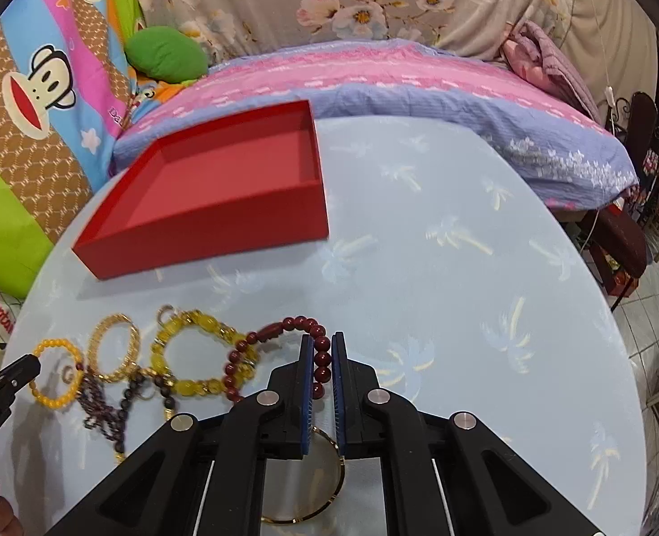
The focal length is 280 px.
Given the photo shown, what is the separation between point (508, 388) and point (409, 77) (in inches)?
23.51

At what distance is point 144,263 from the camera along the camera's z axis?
208mm

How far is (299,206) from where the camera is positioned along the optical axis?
18.2 centimetres

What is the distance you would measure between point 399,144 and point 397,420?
32.4cm

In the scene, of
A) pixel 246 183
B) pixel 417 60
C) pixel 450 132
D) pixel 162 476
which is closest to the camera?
pixel 162 476

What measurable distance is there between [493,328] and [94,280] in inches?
14.23

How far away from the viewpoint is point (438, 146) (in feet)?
1.007

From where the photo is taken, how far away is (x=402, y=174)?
26.5 cm

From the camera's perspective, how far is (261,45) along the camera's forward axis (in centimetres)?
88.3

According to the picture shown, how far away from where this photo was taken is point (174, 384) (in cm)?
14.0

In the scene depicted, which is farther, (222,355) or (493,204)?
(493,204)

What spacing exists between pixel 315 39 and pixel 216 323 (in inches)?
48.38

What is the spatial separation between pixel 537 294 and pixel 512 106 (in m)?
0.445

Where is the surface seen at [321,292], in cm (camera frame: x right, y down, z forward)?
(-0.5, 1.6, 18.3)

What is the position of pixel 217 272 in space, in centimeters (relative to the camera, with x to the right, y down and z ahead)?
(-8.6, 0.3, 20.4)

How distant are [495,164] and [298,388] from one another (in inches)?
13.11

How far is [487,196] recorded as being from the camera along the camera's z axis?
23.5cm

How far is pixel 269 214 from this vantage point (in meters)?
0.186

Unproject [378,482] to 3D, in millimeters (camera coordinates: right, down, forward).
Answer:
(25, 105, 105)

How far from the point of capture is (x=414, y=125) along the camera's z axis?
35.7 cm

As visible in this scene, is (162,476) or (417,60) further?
(417,60)

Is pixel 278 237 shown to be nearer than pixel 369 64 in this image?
Yes

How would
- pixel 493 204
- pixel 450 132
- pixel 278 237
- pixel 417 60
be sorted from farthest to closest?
pixel 417 60, pixel 450 132, pixel 493 204, pixel 278 237
